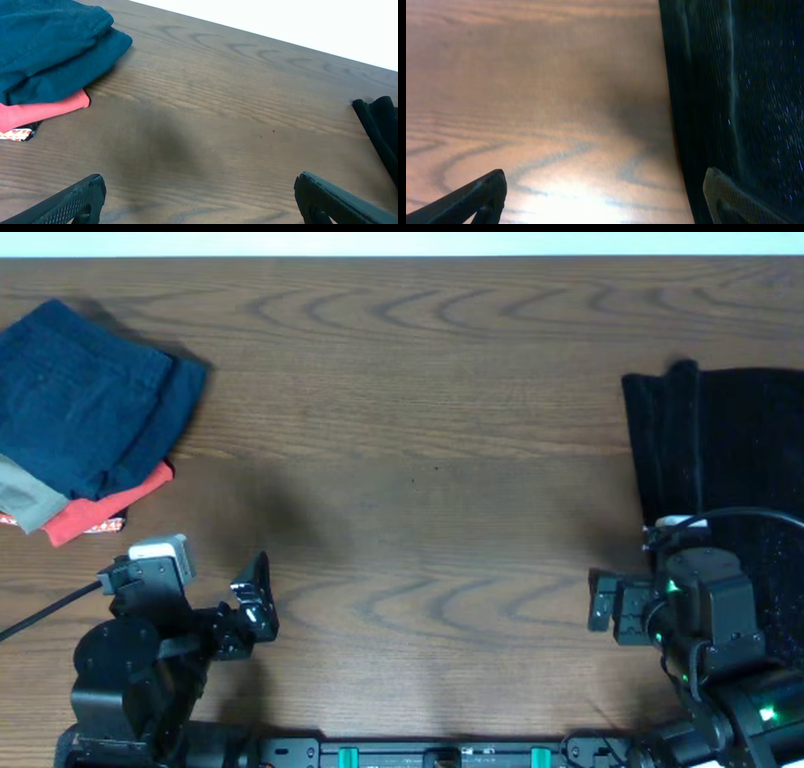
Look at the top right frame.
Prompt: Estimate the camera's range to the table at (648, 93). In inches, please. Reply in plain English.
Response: Around 10.3 inches.

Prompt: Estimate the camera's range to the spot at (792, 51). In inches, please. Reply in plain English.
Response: Around 9.9 inches.

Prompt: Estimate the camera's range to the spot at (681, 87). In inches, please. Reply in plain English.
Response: Around 10.1 inches.

